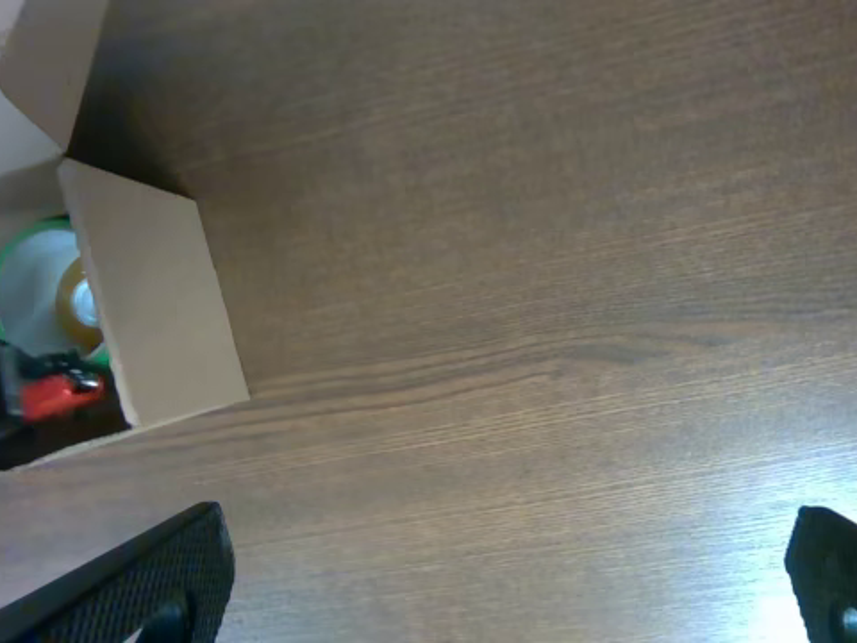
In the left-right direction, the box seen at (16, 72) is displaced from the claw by 24 centimeters left.
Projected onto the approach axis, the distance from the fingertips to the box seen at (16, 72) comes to 22 centimeters.
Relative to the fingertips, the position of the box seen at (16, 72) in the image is higher.
